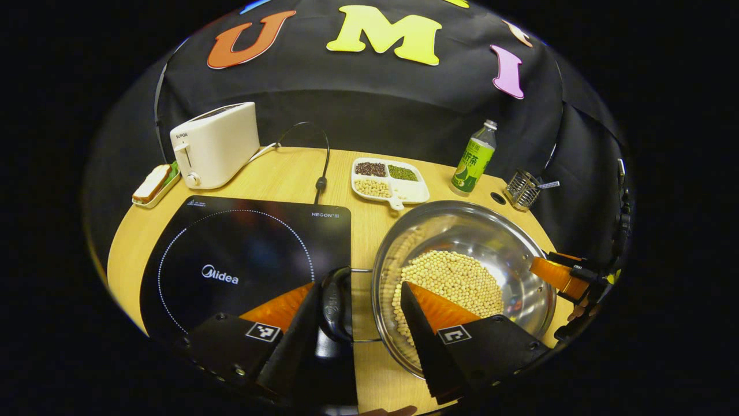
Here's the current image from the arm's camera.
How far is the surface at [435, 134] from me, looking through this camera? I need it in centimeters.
53.2 cm.
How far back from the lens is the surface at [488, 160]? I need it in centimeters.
31.3 cm.
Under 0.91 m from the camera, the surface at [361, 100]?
Yes.
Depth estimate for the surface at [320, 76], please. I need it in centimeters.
38.2 cm.
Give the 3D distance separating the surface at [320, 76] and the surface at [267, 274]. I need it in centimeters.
56.0 cm.
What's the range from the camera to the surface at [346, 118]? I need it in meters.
0.485 m.
